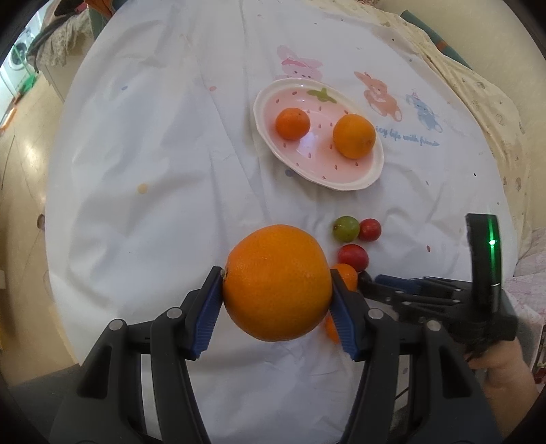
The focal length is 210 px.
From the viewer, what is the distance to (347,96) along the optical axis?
315mm

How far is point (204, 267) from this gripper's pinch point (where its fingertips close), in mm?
78

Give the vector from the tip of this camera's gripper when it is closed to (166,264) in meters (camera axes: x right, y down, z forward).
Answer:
(-0.095, 0.005, 0.036)

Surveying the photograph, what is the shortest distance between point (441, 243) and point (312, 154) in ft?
0.883

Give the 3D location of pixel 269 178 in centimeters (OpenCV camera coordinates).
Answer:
(-0.6, -4.5, 23.1)

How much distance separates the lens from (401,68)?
43.8 cm

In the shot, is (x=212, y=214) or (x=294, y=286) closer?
(x=294, y=286)

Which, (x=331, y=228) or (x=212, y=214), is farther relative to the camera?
(x=331, y=228)

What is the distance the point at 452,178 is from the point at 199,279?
0.516 m

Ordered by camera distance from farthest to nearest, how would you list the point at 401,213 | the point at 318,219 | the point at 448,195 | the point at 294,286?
the point at 448,195 → the point at 401,213 → the point at 318,219 → the point at 294,286

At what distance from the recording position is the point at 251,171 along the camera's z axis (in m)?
0.224

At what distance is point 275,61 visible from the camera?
29.5 centimetres

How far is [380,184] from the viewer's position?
0.908ft

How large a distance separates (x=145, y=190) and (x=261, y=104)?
0.178m

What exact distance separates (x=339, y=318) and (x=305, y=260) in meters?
0.032

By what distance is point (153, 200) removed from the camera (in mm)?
175

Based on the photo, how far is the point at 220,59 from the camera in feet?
0.850

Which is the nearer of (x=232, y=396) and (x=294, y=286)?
(x=294, y=286)

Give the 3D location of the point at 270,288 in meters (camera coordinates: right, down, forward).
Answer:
(-0.002, 0.030, 0.088)

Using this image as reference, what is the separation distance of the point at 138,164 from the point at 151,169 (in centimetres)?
1.6

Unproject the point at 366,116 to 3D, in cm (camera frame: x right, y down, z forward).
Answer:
(15.4, -17.1, 29.7)

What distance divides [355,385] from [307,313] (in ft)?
0.622

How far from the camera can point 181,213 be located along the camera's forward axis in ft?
0.602

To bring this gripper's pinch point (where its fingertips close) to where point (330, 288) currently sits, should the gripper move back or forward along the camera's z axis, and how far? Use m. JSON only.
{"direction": "back", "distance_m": 0.034}

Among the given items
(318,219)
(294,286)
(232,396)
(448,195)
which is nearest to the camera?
(294,286)

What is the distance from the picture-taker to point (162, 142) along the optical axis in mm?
192

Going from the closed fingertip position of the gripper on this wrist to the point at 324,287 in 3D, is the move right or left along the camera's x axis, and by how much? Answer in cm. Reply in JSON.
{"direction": "right", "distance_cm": 2.3}
